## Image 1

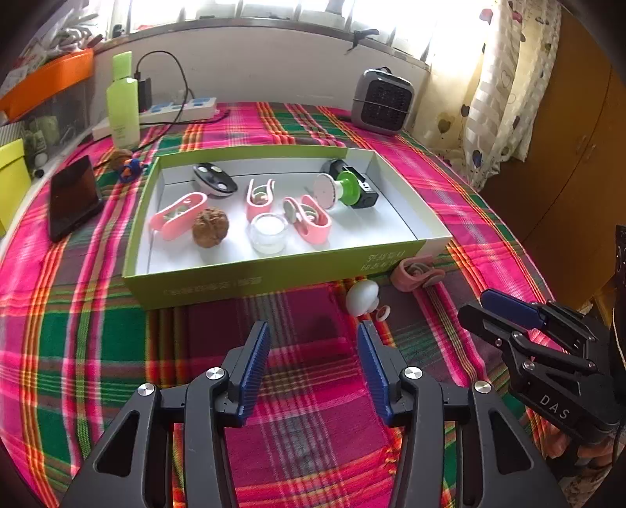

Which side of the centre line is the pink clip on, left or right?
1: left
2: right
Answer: 2: right
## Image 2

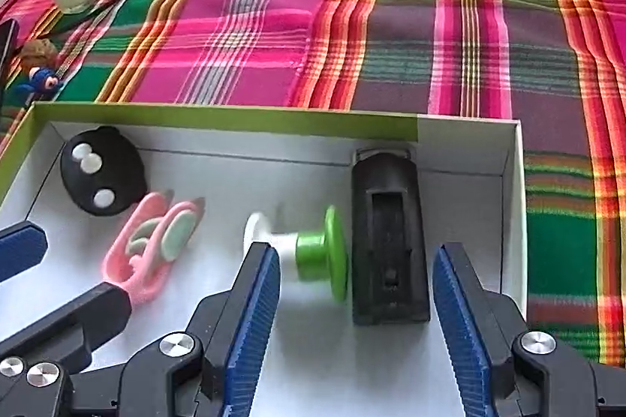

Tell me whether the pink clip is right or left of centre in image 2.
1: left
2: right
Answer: 1: left
